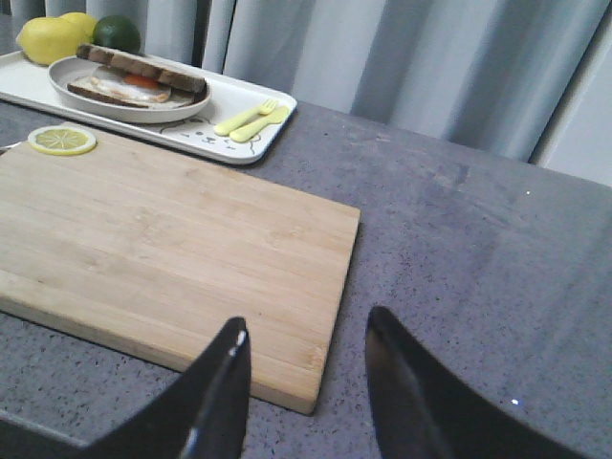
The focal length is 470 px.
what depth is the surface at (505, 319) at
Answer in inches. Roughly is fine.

16 inches

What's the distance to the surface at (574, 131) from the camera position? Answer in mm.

723 millimetres

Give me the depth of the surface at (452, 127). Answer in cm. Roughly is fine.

78 centimetres

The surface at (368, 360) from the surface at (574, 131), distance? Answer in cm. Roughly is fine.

75 centimetres

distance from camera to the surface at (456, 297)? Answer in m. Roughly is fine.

0.42 metres

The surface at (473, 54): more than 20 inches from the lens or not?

Yes

